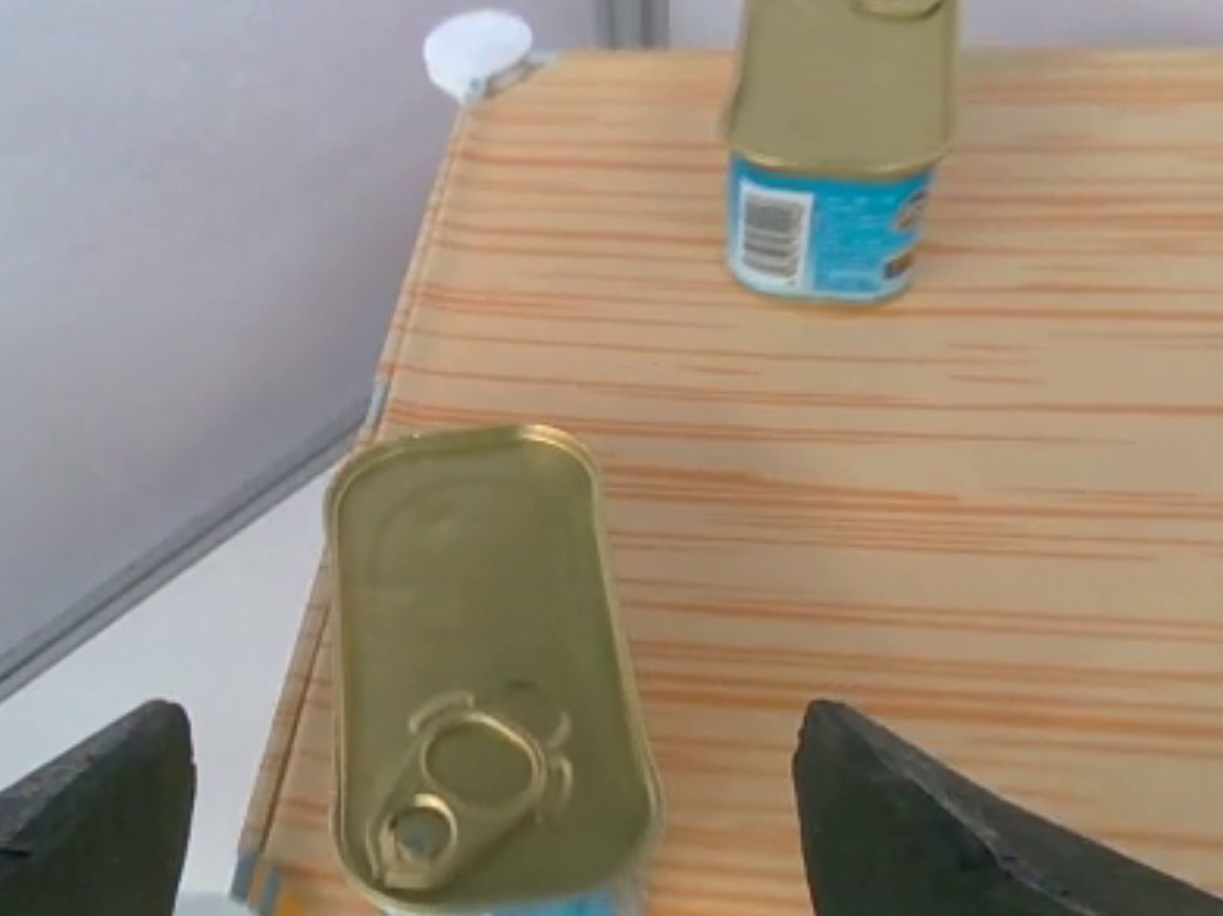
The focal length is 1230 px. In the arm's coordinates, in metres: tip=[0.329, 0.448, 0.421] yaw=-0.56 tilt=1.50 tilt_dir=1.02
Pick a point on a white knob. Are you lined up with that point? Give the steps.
White knob: pixel (480, 51)
Going straight down, the gripper lands at: (536, 894)
Error right in the picture ≈ -0.017 m
Error up in the picture ≈ 0.293 m
Picture right, in the arm's axes = (cos(yaw), sin(yaw)) = (cos(-0.56), sin(-0.56)) = (0.847, -0.531)
Picture up, in the arm's axes = (-sin(yaw), cos(yaw)) = (0.531, 0.847)
Move = error right · picture right + error up · picture up = -0.017 · (0.847, -0.531) + 0.293 · (0.531, 0.847) = (0.141, 0.257) m
Target = tip + move = (0.329, 0.448) + (0.141, 0.257) = (0.470, 0.705) m
Length of the move = √(0.141² + 0.257²) = 0.293 m
Lined up (within 0.02 m)? 0.293 ≥ 0.02, so no
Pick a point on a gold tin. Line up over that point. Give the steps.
Gold tin: pixel (502, 808)
Going straight down, the gripper lands at: (536, 894)
Error right in the picture ≈ -0.005 m
Error up in the picture ≈ 0.014 m
Picture right, in the arm's axes = (cos(yaw), sin(yaw)) = (cos(-0.56), sin(-0.56)) = (0.847, -0.531)
Picture up, in the arm's axes = (-sin(yaw), cos(yaw)) = (0.531, 0.847)
Move = error right · picture right + error up · picture up = -0.005 · (0.847, -0.531) + 0.014 · (0.531, 0.847) = (0.003, 0.015) m
Target = tip + move = (0.329, 0.448) + (0.003, 0.015) = (0.332, 0.463) m
Length of the move = √(0.003² + 0.015²) = 0.015 m
Already lined up (within 0.02 m)? 0.015 < 0.02, so yes
